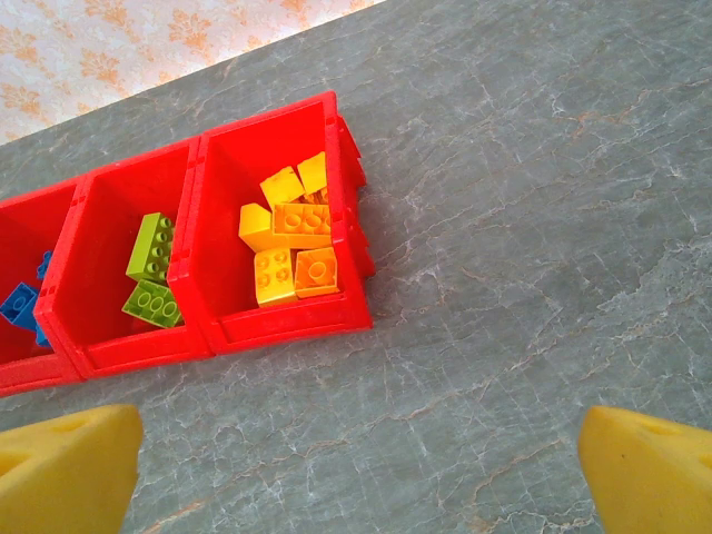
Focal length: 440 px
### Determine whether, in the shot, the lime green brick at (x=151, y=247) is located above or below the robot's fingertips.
above

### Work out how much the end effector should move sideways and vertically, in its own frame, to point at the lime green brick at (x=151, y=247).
18.6 centimetres left, 8.3 centimetres down

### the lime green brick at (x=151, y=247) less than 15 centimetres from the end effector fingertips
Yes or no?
no

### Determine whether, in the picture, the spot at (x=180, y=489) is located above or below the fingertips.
below

